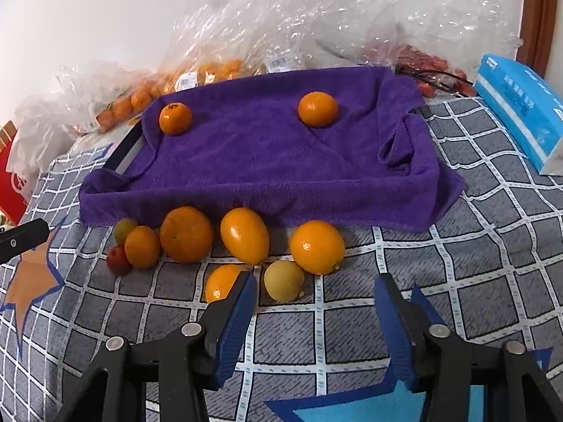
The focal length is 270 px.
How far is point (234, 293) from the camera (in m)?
0.095
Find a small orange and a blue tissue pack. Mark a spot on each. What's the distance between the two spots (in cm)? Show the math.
Small orange: at (318, 110), depth ~ 25.3 cm
Blue tissue pack: at (515, 96), depth ~ 20.7 cm
Gap in the image plane ~ 20.8 cm
Depth gap = 25.3 - 20.7 = 4.6 cm
Total distance = sqrt(gap in the image plane**2 + depth gap**2) = sqrt(20.8**2 + 4.6**2) = 21.3 cm
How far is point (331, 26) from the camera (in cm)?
28.1
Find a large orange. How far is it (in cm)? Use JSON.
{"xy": [187, 230], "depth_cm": 17.2}
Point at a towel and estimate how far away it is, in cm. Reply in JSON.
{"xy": [369, 169], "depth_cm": 22.2}
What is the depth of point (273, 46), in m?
0.322
